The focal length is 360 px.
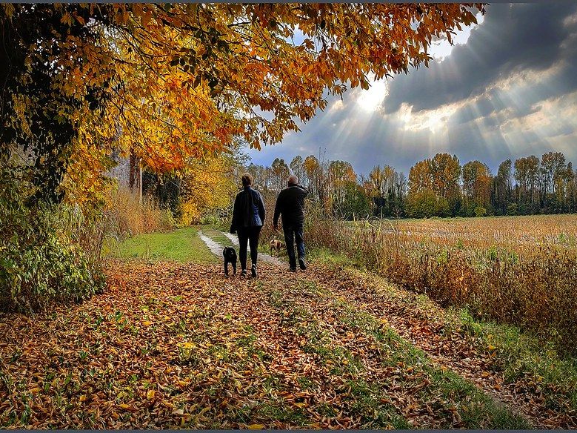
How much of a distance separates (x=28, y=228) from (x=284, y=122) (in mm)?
3470

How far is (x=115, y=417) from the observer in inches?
108

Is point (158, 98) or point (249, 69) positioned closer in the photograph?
point (249, 69)

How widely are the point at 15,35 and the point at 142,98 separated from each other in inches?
92.1

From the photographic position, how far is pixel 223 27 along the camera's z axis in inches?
154

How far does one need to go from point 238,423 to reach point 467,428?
5.57 feet

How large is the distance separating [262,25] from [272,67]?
2.66 feet

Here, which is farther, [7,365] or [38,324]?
[38,324]

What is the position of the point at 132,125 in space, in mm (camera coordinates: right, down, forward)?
(-2393, -1404, 5736)

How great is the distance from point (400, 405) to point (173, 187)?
20624 mm

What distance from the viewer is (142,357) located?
3587 millimetres

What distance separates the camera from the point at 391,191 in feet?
33.8

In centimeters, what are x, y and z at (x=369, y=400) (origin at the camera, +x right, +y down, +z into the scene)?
(65, 147, 285)

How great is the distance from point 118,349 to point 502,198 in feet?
24.1

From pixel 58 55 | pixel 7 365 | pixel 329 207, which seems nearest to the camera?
pixel 7 365

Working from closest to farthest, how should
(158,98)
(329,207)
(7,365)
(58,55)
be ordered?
(7,365) < (58,55) < (158,98) < (329,207)

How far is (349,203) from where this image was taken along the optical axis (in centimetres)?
1034

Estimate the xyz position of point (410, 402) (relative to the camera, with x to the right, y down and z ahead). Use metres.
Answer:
(1.00, 1.51, 2.89)

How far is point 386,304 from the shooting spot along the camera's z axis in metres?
5.37

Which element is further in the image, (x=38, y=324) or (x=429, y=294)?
(x=429, y=294)

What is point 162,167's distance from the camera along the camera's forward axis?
6333 mm

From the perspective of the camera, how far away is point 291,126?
5.08 m

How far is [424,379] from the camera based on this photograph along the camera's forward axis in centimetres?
320
